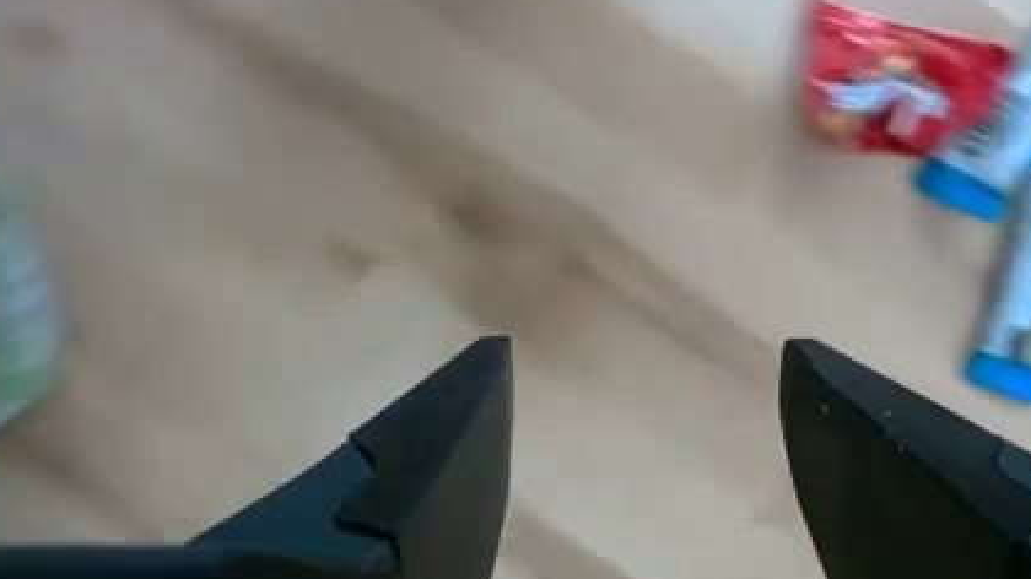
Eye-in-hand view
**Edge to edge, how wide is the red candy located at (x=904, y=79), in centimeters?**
6.9 cm

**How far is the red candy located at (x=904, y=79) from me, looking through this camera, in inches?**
11.6 in

